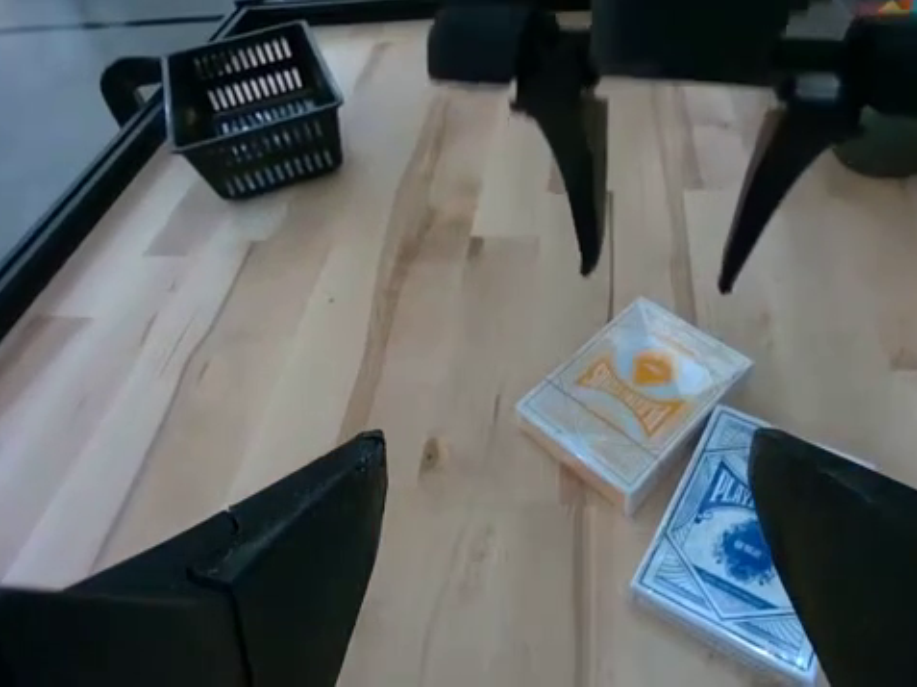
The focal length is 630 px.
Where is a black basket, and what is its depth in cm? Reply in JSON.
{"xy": [250, 91], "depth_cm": 49.8}
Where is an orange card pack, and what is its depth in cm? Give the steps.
Location: (614, 414)
Endpoints: (580, 350), (689, 438)
Apparent span = sqrt((689 - 580)^2 + (438 - 350)^2) = 140 px
Actual span: about 6.5 cm
Depth = focal length * actual span / apparent span = 630 * 6.5 / 140 = 29.2 cm
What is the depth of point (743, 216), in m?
0.237
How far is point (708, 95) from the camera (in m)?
0.466
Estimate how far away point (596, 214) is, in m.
0.256
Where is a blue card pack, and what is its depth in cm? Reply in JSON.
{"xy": [708, 582], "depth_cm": 22.4}
